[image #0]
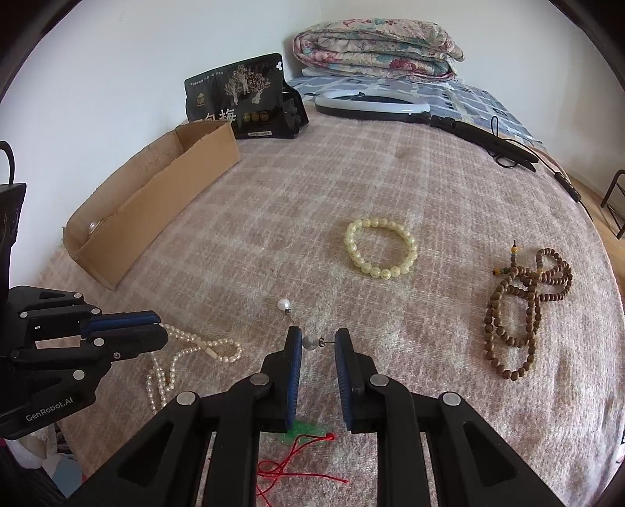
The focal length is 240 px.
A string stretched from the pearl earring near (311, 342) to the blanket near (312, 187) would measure 0.16 meters.
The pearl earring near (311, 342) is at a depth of 0.15 meters.
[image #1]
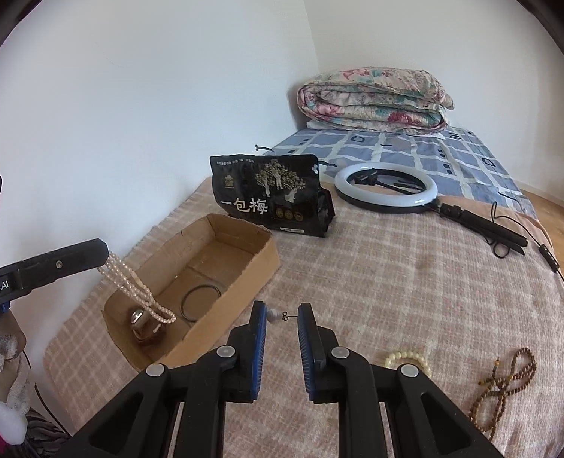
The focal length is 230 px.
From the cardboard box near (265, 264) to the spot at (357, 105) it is 0.95 meters.
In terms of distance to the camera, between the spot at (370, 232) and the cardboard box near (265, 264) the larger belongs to the spot at (370, 232).
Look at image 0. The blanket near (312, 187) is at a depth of 0.24 meters.
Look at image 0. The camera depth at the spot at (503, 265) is 0.16 meters.
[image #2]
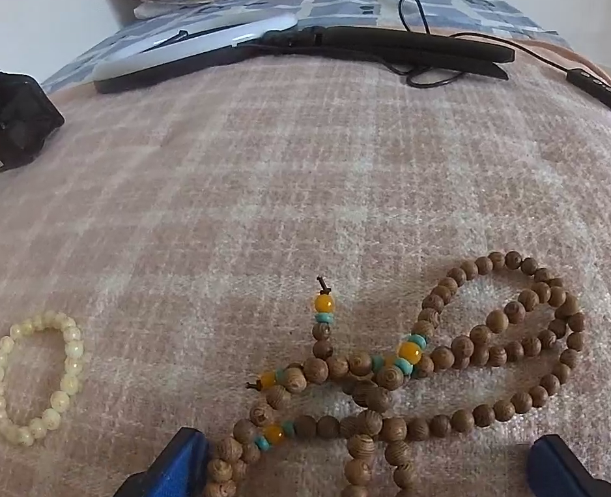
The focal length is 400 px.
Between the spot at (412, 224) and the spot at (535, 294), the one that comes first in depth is the spot at (535, 294).
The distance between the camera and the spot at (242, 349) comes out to 0.13 meters.
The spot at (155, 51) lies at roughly 0.34 meters from the camera.
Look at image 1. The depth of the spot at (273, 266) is 0.33 meters.
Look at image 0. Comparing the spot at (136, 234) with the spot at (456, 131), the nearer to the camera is the spot at (136, 234).
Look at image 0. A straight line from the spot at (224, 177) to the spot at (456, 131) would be 0.38 meters long.
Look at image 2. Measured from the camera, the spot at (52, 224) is 0.21 meters away.
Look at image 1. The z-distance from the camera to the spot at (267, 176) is 0.38 meters.
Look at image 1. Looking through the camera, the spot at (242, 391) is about 0.06 meters away.
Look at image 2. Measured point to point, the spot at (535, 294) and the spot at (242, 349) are 0.10 meters apart.
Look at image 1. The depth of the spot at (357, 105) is 0.92 meters.
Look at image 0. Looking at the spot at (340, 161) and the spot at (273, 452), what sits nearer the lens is the spot at (273, 452).
